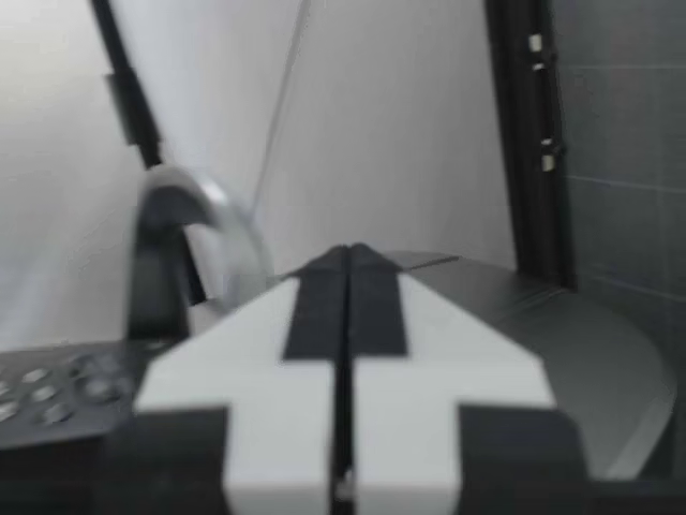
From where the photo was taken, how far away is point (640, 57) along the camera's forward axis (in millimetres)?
263

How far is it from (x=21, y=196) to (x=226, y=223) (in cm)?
66.0

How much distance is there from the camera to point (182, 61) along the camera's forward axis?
1.955 ft

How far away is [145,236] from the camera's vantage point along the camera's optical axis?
25.5 cm

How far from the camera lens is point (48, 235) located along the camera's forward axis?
79.4 centimetres

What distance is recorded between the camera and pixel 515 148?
11.97 inches

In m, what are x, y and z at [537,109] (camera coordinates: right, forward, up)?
(0.085, 0.293, 0.067)

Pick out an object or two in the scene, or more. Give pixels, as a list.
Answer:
- buttons (97, 393)

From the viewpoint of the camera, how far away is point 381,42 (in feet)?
1.206

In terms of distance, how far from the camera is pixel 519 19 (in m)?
0.282

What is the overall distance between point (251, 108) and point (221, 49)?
0.167 ft

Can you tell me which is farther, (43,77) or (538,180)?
(43,77)

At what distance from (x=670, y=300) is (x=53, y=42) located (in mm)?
641

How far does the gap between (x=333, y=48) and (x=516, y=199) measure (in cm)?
15.9

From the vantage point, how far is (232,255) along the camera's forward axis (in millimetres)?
196

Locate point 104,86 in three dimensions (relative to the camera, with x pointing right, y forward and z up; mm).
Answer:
(-250, 726, 192)

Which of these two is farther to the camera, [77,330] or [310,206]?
[77,330]

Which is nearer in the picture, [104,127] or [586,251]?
[586,251]
